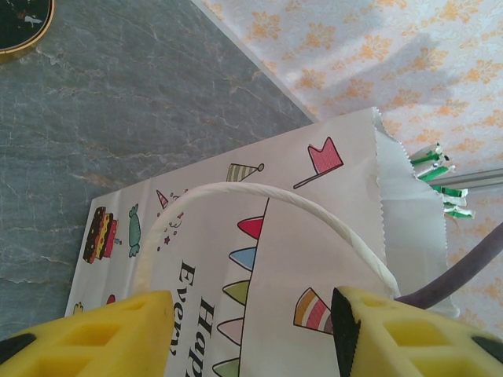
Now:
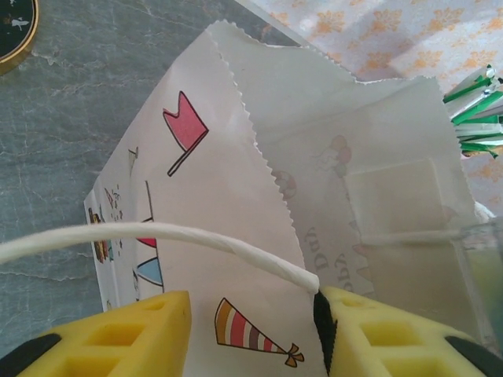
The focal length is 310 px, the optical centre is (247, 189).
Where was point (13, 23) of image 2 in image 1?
[26, 19]
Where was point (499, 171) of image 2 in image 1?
hidden
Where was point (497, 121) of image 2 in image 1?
[440, 191]
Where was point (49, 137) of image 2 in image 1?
[36, 134]
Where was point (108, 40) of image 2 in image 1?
[112, 53]
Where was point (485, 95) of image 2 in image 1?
[433, 167]
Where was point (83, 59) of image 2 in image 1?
[85, 65]
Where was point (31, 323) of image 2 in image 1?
out of view
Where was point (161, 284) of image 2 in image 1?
moved
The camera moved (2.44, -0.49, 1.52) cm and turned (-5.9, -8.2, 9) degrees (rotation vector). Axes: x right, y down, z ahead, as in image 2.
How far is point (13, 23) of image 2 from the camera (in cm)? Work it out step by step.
In image 1: (26, 19)
Lens distortion: small
With the camera's turn undone = (26, 19) rotated by (5.9, 8.2, -9) degrees = (53, 26)
Disparity in x = 53 - 13 = 40 px
Pixels from centre = 53 - 247 = -194 px
Depth = (focal length * move right - pixels from centre * move ahead) / disparity = (310 * 2.44 - (-194) * 1.52) / 40 = (756.4 - (-294.88)) / 40 = 1051.28 / 40 = 26.3 cm
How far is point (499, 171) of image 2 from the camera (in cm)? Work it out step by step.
In image 1: hidden, so can't triangulate
Estimated depth ≈ 71.0 cm
